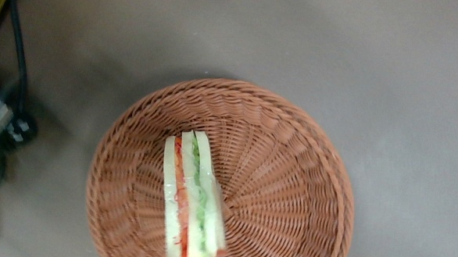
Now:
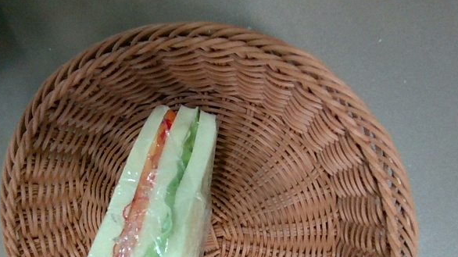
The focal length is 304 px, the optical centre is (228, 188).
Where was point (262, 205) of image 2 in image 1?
[250, 177]
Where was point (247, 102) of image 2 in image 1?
[219, 117]
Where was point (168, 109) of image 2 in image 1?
[175, 137]
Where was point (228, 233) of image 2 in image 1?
[235, 202]
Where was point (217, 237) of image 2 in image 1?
[229, 208]
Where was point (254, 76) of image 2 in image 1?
[217, 102]
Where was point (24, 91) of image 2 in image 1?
[78, 157]
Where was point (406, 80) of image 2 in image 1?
[311, 72]
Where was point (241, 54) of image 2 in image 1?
[205, 93]
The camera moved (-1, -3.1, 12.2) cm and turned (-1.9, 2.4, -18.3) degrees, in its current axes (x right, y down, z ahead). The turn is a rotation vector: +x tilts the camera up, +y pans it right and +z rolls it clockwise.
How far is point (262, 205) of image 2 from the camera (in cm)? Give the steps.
Same point in image 1: (250, 177)
Lens distortion: small
Without the rotation = (250, 177) rotated by (1.9, -2.4, 18.3) degrees = (241, 173)
Disparity in y = 173 - 205 = -32 px
Pixels from centre = 173 - 188 = -15 px
Depth = (focal length × move down - pixels from centre × move ahead) / disparity = (304 × (-3.1) - (-15) × 12.2) / (-32) = (-942.4 - (-183)) / (-32) = -759.4 / (-32) = 23.7 cm
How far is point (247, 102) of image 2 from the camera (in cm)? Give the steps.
Same point in image 1: (219, 117)
Lens distortion: small
Without the rotation = (219, 117) rotated by (1.9, -2.4, 18.3) degrees = (231, 105)
Disparity in x = 231 - 247 = -16 px
Pixels from centre = 231 - 228 = 3 px
Depth = (focal length × move right - pixels from centre × move ahead) / disparity = (304 × (-1) - 3 × 12.2) / (-16) = (-304 - 36.6) / (-16) = -340.6 / (-16) = 21.3 cm
